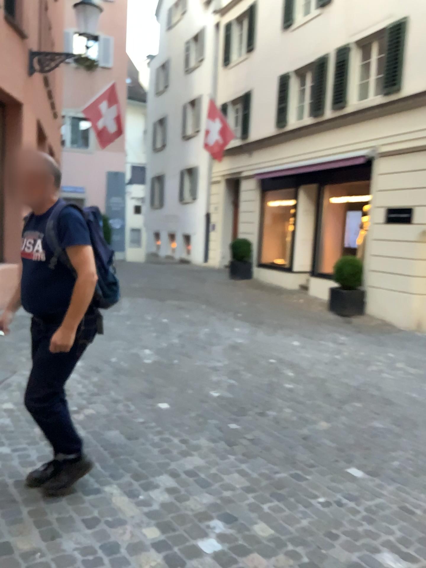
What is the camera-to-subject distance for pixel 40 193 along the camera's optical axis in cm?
222

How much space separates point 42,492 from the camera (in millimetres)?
2312

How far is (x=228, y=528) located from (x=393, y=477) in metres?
1.40

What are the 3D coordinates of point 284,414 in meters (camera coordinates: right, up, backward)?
(0.60, -1.15, -4.02)

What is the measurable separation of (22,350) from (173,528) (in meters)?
3.13

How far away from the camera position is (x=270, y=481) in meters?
2.80

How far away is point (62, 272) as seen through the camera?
2.17 meters

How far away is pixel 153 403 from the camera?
385cm

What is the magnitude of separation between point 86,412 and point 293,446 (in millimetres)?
1494

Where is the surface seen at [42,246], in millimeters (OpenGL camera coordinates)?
(-772, 143, -2182)

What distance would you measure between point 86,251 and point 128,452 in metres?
1.41

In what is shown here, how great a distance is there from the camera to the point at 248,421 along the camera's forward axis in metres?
3.75

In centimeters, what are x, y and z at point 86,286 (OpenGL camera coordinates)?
(-56, -4, -215)

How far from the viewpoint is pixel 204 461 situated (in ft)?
9.64

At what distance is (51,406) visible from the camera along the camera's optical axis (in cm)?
223

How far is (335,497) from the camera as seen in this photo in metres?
2.74

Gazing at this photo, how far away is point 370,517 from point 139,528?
4.10ft
